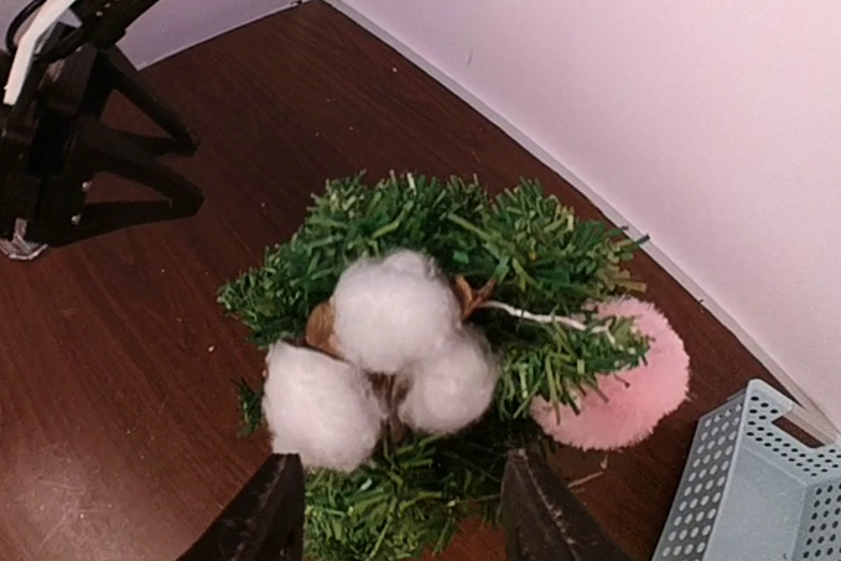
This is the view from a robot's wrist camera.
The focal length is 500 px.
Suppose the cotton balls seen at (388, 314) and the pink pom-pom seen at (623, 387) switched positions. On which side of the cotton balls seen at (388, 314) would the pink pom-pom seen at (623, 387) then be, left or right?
left
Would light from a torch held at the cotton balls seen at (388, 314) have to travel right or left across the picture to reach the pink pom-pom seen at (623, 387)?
right
